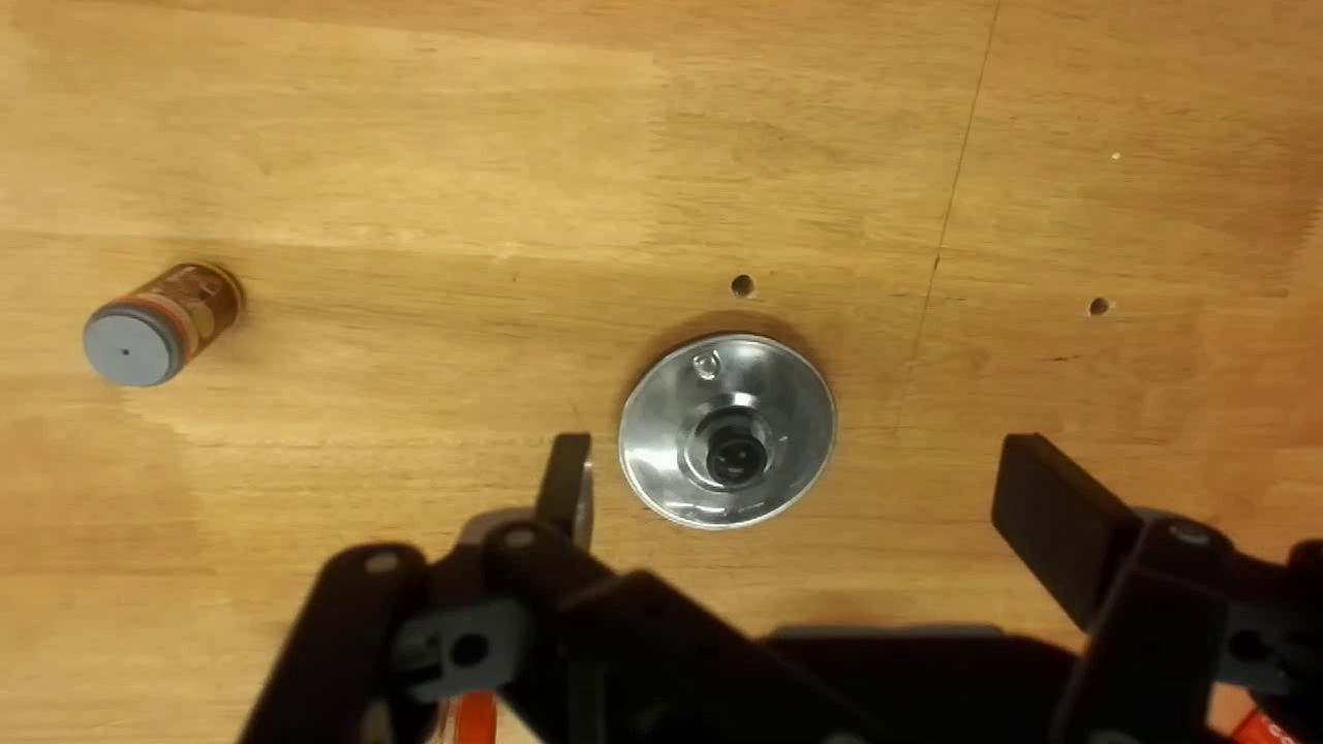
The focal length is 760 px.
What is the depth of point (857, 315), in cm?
32.0
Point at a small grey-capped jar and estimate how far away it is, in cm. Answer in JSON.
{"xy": [149, 332], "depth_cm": 23.4}
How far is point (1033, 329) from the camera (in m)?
0.333
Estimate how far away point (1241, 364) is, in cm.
35.3
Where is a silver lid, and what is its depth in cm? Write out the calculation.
Position in the image: (728, 420)
Edge pixels: (628, 481), (824, 383)
Apparent size = √((824 − 628)² + (481 − 383)²) = 219 px
Real size ≈ 9.4 cm
Distance from the camera = focal length × real size ÷ apparent size = 760 × 9.4 ÷ 219 = 32.6 cm
